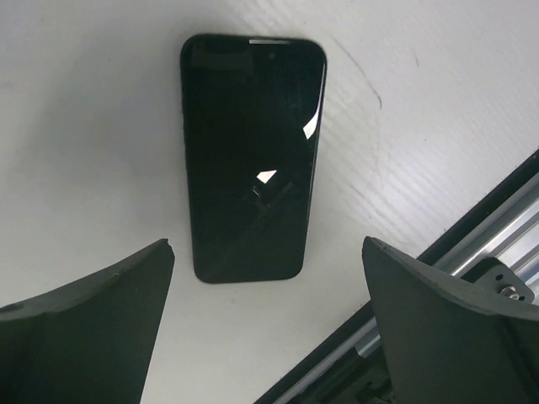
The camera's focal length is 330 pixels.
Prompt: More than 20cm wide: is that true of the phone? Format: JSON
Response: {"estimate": false}

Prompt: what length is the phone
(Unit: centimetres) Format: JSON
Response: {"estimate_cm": 14.4}

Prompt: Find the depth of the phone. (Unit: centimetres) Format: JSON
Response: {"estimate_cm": 16.4}

